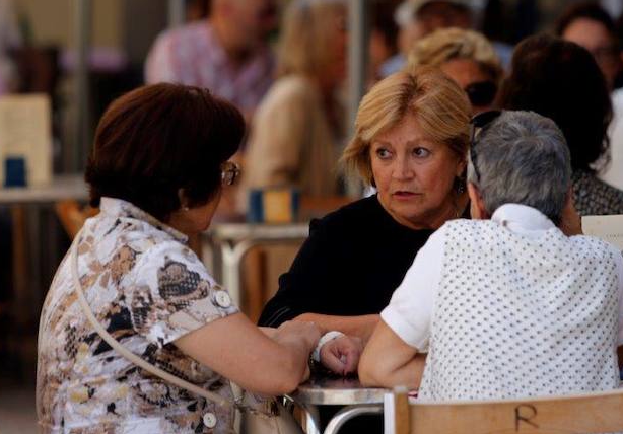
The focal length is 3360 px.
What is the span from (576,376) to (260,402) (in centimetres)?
93

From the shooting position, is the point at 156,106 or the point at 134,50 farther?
the point at 134,50

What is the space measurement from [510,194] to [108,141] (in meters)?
0.82

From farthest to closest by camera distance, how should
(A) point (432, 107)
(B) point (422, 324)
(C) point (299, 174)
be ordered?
(C) point (299, 174), (A) point (432, 107), (B) point (422, 324)

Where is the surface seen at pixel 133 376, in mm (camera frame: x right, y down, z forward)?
(-323, 290, 6110)

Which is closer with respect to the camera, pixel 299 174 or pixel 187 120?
pixel 187 120

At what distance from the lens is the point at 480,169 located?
19.7 ft

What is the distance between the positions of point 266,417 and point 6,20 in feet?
44.7

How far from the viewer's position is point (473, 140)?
20.1ft

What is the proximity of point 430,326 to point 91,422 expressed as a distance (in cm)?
71

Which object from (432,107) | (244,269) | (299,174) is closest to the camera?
(432,107)

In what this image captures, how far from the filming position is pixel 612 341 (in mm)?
5789

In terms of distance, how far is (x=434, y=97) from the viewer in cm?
737

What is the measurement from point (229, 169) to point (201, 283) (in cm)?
46

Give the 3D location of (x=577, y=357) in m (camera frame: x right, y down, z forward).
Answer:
(0.45, 0.24, 5.67)

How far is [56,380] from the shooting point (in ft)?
20.5

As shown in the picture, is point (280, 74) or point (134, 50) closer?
point (280, 74)

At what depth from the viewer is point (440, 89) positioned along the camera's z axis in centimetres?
740

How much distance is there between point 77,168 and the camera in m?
15.9

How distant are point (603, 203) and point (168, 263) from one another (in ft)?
7.46

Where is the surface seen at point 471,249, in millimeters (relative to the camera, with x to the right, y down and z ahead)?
(270, 56, 5681)

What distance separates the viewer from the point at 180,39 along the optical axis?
15610mm

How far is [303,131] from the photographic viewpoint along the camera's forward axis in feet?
44.3
